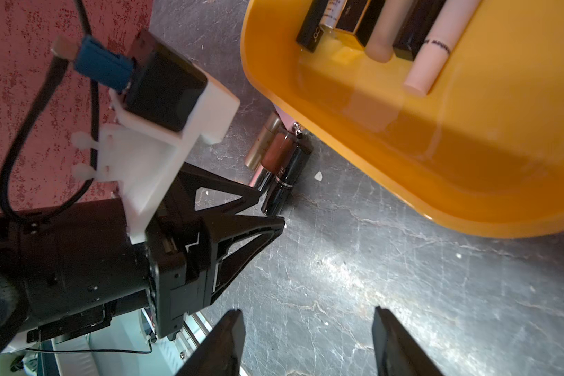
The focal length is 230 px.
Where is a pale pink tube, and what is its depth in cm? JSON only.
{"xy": [463, 1], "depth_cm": 14.5}
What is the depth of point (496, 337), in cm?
14.7
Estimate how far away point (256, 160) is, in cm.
25.9
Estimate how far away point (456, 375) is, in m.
0.158
